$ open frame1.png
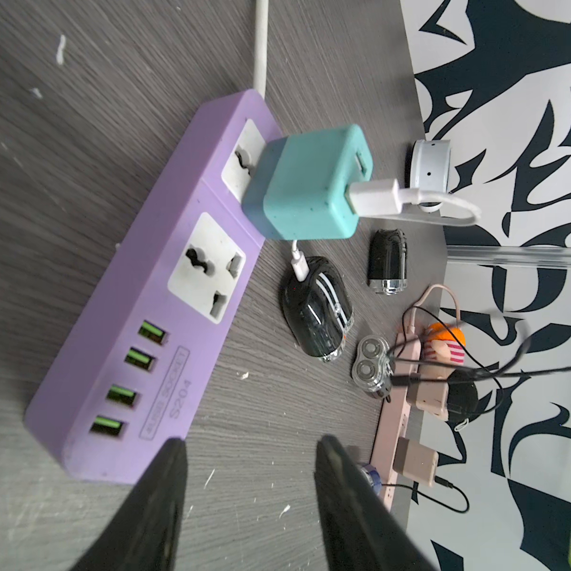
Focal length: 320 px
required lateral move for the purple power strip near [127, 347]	left
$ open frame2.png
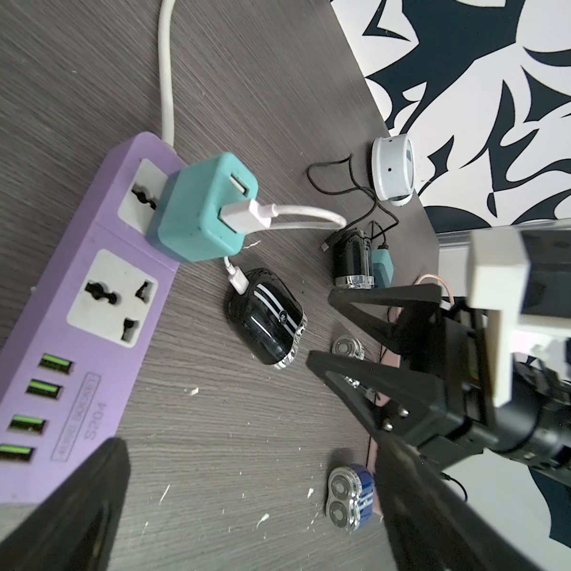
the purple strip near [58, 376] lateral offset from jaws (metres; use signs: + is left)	0.074
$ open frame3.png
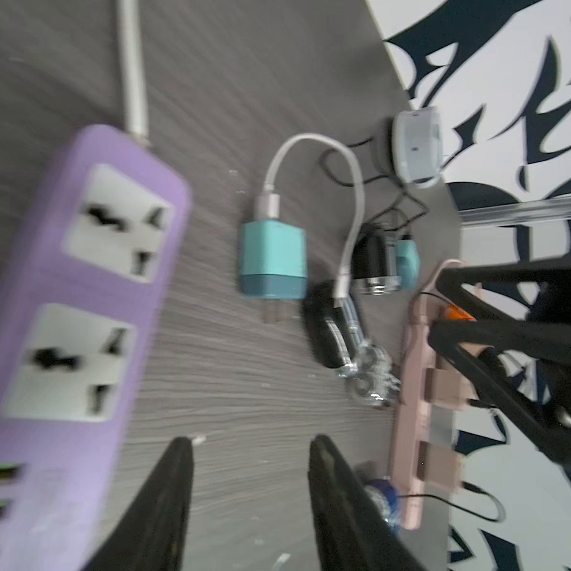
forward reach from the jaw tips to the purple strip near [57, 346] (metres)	0.021
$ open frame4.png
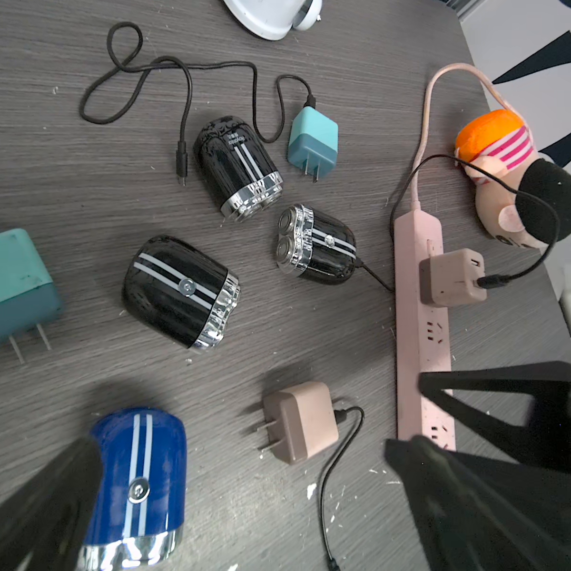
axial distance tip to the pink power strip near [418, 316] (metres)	0.188
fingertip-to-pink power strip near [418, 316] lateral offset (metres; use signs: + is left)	-0.161
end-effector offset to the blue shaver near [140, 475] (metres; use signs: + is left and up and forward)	[0.053, -0.066, 0.037]
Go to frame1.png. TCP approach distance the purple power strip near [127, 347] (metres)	0.022
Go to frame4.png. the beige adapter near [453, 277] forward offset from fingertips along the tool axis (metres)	0.184
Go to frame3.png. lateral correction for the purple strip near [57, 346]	left
